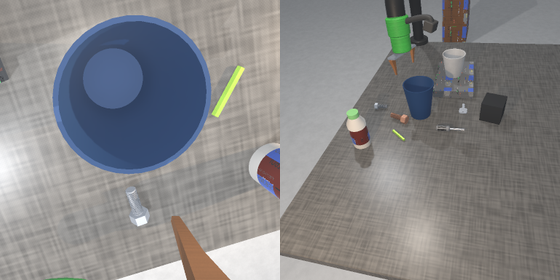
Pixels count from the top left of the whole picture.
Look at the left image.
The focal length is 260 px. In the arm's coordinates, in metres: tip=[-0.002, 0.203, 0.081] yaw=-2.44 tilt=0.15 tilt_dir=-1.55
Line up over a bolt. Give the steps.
Bolt: pixel (137, 210)
Going straight down, the gripper lands at: (82, 134)
Offset right in the image ≈ 0.059 m
Offset up in the image ≈ -0.080 m
Image right, in the arm's axes = (cos(yaw), sin(yaw)) = (cos(-2.44), sin(-2.44)) = (-0.764, -0.645)
Image up, in the arm's axes = (-sin(yaw), cos(yaw)) = (0.645, -0.764)
Move = offset right × image right + offset up × image up = 0.059 × (-0.764, -0.645) + (-0.080) × (0.645, -0.764) = (-0.097, 0.023) m
Target = tip + move = (-0.002, 0.203) + (-0.097, 0.023) = (-0.099, 0.226) m
Length of the move = √((-0.097)² + 0.023²) = 0.100 m
Lined up already (within 0.02 m)? 0.100 ≥ 0.02, so no
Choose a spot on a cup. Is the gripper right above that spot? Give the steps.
Cup: pixel (131, 94)
Going straight down, the gripper lands at: (82, 134)
Offset right in the image ≈ 0.048 m
Offset up in the image ≈ 0.043 m
Image right, in the arm's axes = (cos(yaw), sin(yaw)) = (cos(-2.44), sin(-2.44)) = (-0.764, -0.645)
Image up, in the arm's axes = (-sin(yaw), cos(yaw)) = (0.645, -0.764)
Move = offset right × image right + offset up × image up = 0.048 × (-0.764, -0.645) + 0.043 × (0.645, -0.764) = (-0.009, -0.064) m
Target = tip + move = (-0.002, 0.203) + (-0.009, -0.064) = (-0.011, 0.139) m
Length of the move = √((-0.009)² + (-0.064)²) = 0.065 m
Lined up (within 0.02 m)? 0.065 ≥ 0.02, so no
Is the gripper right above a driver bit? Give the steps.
Driver bit: pixel (227, 91)
Going straight down, the gripper lands at: (82, 134)
Offset right in the image ≈ 0.146 m
Offset up in the image ≈ 0.049 m
Image right, in the arm's axes = (cos(yaw), sin(yaw)) = (cos(-2.44), sin(-2.44)) = (-0.764, -0.645)
Image up, in the arm's axes = (-sin(yaw), cos(yaw)) = (0.645, -0.764)
Move = offset right × image right + offset up × image up = 0.146 × (-0.764, -0.645) + 0.049 × (0.645, -0.764) = (-0.080, -0.132) m
Target = tip + move = (-0.002, 0.203) + (-0.080, -0.132) = (-0.082, 0.071) m
Length of the move = √((-0.080)² + (-0.132)²) = 0.154 m
Lined up (within 0.02 m)? 0.154 ≥ 0.02, so no
